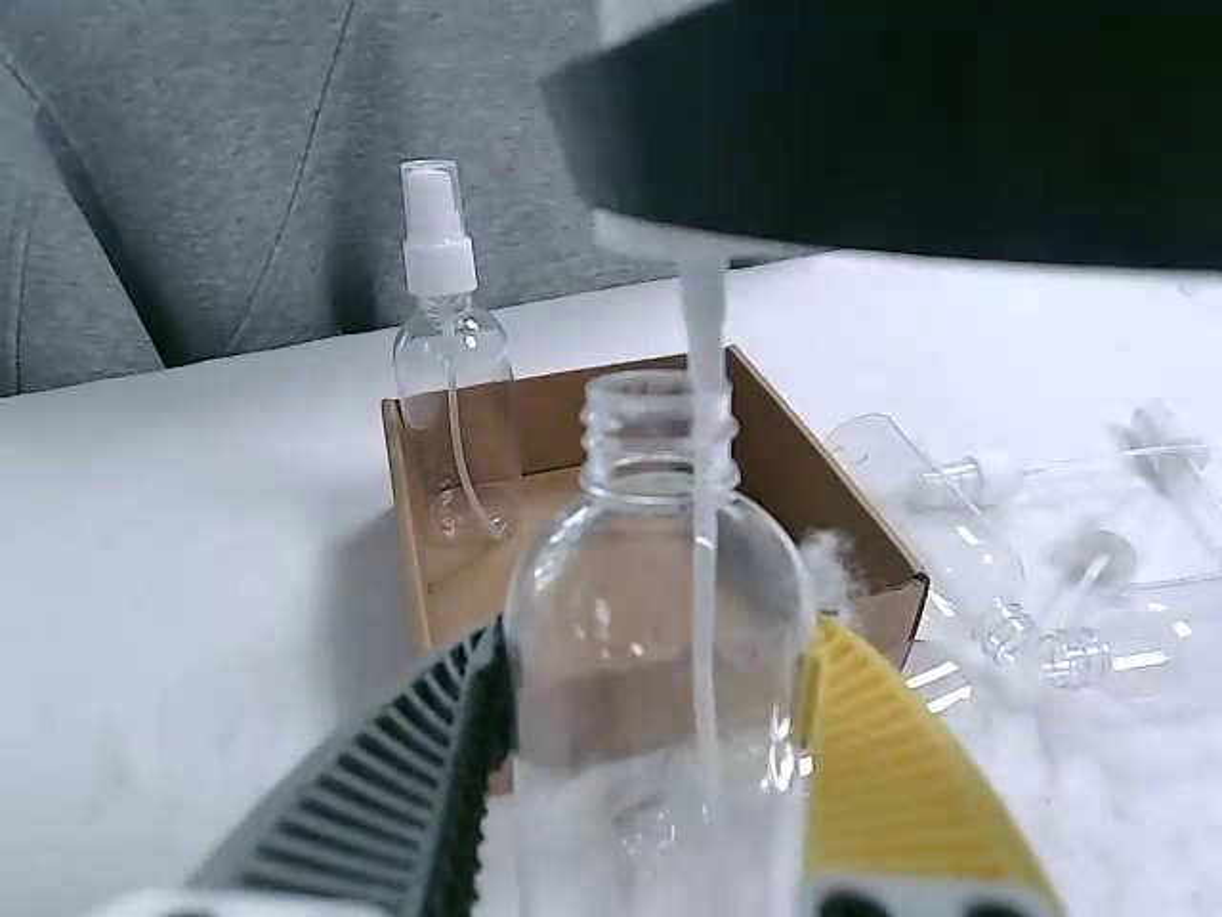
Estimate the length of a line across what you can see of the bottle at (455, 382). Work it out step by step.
Actual size ≈ 15.9 cm
Endpoints: (423, 161), (478, 541)
Size in pixels = √((478 - 423)² + (541 - 161)²) = 384 px
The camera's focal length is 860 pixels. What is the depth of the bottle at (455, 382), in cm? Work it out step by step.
Distance from the camera = focal length · actual size / size in pixels = 860 · 15.9 / 384 = 35.6 cm
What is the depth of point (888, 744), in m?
0.097
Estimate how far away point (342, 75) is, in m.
0.448
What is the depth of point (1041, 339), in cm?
50.2
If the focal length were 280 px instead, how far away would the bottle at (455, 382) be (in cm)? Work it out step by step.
Distance from the camera = focal length · actual size / size in pixels = 280 · 15.9 / 384 = 11.6 cm
